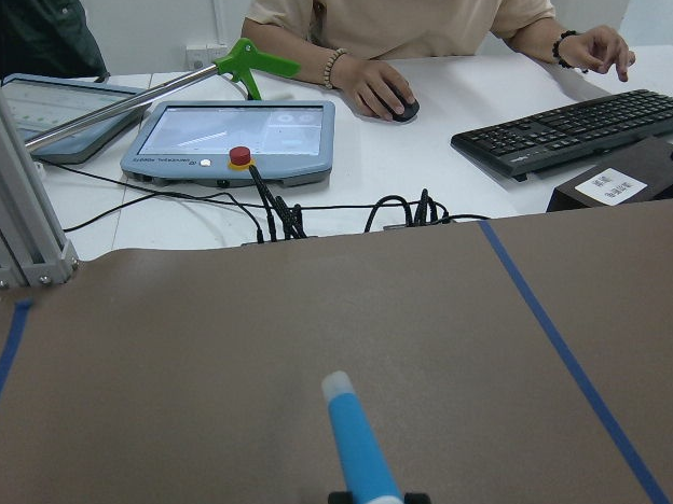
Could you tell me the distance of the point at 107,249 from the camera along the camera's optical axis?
609 mm

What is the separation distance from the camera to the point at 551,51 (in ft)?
3.472

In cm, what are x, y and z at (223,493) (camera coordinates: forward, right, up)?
(28.7, -6.5, -14.0)

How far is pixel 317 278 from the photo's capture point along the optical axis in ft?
1.384

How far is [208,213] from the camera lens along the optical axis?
0.662 m

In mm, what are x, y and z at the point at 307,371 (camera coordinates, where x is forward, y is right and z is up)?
(352, -20, -84)

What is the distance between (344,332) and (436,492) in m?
0.130

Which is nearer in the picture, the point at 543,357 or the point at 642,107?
the point at 543,357

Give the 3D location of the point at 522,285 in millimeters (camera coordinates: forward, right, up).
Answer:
(419, 156, -29)

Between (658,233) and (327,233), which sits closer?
(658,233)

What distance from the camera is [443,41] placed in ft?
3.506

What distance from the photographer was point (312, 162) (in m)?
0.697

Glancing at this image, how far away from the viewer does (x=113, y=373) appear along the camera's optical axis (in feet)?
1.140

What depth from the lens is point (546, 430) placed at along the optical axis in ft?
1.048

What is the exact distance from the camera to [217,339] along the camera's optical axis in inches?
14.60

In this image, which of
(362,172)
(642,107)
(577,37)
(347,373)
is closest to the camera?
(347,373)

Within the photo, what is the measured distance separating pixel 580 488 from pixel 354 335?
0.172 meters

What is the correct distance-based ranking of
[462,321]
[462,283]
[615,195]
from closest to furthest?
[462,321] → [462,283] → [615,195]

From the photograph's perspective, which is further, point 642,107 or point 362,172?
point 642,107

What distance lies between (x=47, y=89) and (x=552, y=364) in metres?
0.920

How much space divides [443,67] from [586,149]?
41.3 centimetres

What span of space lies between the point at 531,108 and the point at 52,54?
3.425ft

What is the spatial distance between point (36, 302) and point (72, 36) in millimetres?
991
